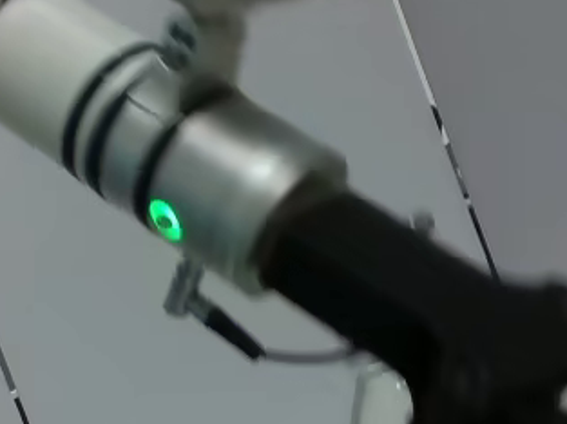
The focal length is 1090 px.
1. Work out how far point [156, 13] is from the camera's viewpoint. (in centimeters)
85cm
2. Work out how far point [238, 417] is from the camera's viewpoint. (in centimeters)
85cm
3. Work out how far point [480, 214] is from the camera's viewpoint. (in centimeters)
91cm
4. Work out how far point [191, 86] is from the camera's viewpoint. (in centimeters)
38cm
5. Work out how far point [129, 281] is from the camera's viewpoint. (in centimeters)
83cm
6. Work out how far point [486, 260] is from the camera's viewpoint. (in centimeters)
92cm
